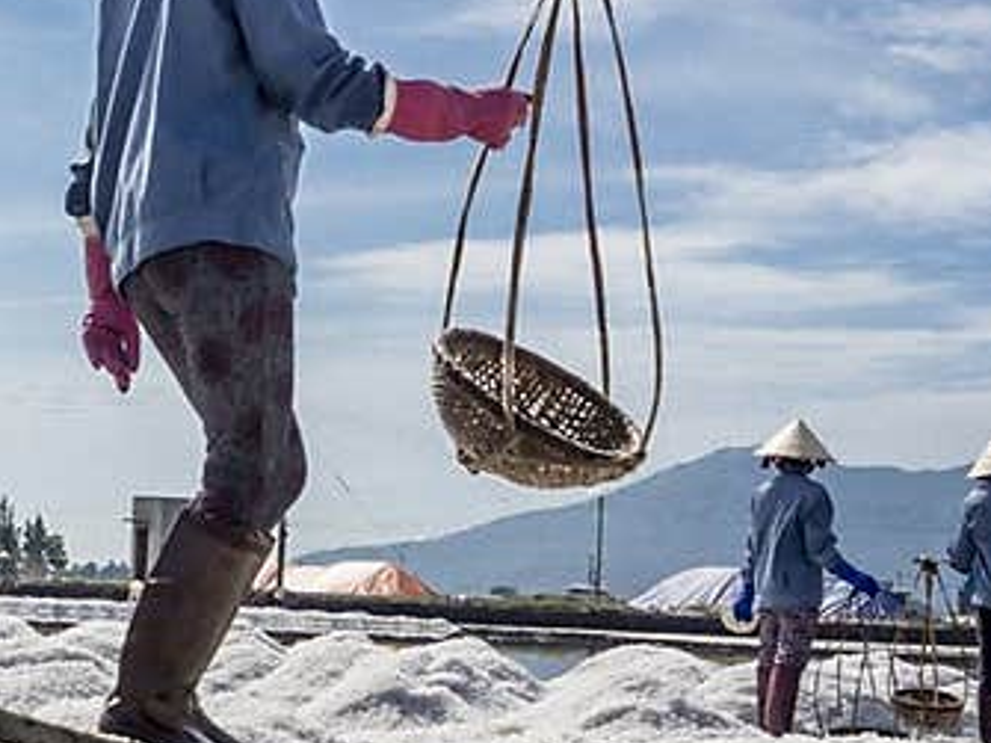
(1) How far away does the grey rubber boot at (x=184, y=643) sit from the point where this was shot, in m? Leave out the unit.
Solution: 4.43
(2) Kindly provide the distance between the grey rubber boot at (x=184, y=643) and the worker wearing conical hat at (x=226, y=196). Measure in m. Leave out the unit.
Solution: 0.72
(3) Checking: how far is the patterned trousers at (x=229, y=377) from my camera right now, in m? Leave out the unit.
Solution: 4.50
